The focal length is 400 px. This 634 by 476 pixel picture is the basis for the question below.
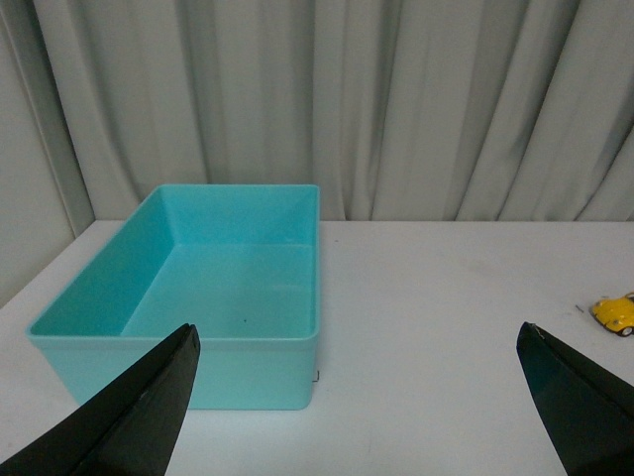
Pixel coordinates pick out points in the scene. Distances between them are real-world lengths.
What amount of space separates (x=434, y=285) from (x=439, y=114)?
0.809 ft

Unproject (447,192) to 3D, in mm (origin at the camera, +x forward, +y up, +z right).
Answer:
(644, 83, 213)

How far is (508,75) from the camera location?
0.548 m

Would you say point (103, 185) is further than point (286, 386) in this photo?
Yes

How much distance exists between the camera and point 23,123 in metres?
0.529

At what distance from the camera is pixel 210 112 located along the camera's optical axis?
1.903ft

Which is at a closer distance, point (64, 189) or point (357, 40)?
point (357, 40)

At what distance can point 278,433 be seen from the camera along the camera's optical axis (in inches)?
13.95

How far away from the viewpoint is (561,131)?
0.585m

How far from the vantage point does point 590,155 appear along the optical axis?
23.63 inches

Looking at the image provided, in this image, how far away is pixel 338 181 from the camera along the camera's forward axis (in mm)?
620

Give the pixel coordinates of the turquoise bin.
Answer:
(228, 343)

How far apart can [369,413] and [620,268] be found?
0.481 meters

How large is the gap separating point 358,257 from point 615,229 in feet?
1.592

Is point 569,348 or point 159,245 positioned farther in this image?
point 159,245

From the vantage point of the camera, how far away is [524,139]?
2.011 ft

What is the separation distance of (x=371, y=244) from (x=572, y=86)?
14.26 inches

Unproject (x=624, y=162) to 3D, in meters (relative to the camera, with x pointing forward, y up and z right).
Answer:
(0.623, 0.130, 0.490)
